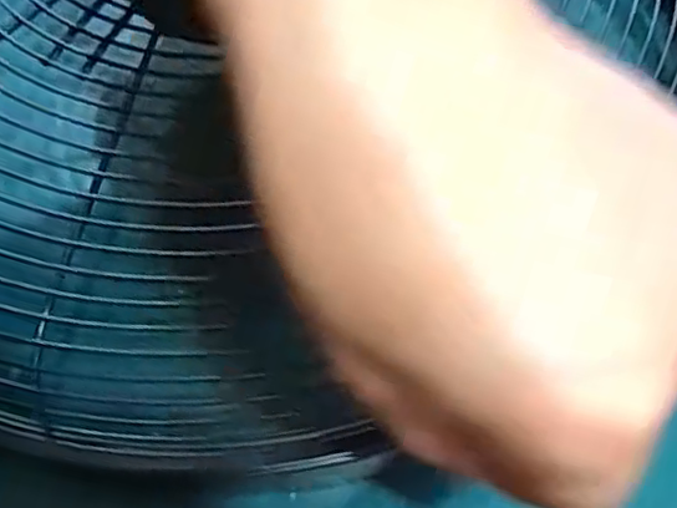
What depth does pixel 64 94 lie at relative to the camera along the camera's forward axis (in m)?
0.36

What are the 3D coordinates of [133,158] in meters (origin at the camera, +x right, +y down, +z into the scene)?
(-0.090, -0.040, 0.340)

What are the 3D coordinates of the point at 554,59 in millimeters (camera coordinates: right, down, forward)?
(41, -36, 142)

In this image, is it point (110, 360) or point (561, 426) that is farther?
point (110, 360)

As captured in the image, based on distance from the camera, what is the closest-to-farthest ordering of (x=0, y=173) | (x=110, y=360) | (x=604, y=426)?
1. (x=604, y=426)
2. (x=110, y=360)
3. (x=0, y=173)

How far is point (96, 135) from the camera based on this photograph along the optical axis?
34.6 centimetres

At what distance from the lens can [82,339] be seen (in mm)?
304

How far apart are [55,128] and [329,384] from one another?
0.568ft

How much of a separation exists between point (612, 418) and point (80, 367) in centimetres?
23.6

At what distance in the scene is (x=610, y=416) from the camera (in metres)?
0.12

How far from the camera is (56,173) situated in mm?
338

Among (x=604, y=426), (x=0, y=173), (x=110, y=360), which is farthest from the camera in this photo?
(x=0, y=173)

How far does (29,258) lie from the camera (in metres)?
0.32

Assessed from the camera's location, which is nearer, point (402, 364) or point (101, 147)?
point (402, 364)

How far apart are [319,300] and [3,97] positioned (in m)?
0.28

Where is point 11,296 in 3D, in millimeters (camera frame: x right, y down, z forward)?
(-135, 19, 312)

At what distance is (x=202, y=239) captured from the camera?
323 millimetres

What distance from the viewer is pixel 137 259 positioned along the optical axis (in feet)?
1.05

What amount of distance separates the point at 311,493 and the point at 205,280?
10.1 cm

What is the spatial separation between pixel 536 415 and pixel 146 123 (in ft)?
0.88

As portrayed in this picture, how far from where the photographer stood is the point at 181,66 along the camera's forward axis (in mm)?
357

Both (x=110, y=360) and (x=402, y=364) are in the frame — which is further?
(x=110, y=360)
